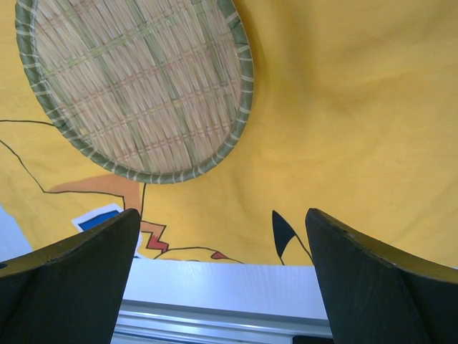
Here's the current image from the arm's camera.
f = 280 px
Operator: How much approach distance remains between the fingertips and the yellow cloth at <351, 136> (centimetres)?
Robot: 7.8
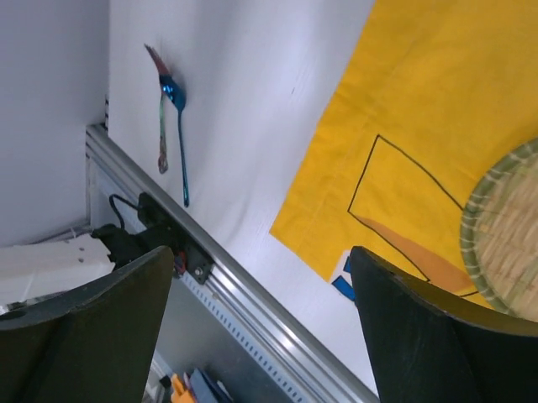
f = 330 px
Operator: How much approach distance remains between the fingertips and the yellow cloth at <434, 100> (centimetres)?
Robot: 15.2
